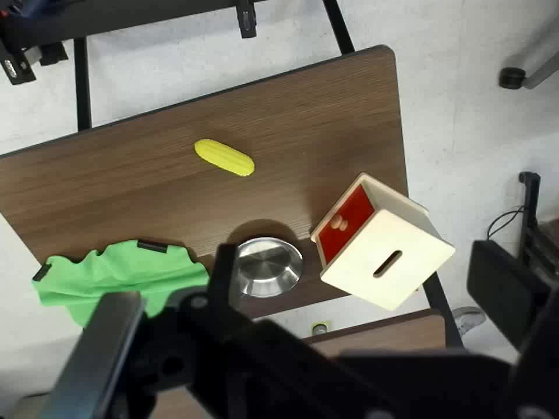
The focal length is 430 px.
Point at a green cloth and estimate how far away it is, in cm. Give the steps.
Pixel: (133, 268)
Edges: (39, 298), (203, 266)
Size in the image = √((203 - 39)² + (298 - 266)²) = 167 px
Actual size ≈ 30.1 cm
Distance = focal length × actual size / size in the image = 430 × 30.1 / 167 = 77.5 cm
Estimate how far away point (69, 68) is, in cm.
115.3
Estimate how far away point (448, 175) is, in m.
1.484
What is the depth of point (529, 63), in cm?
127.0
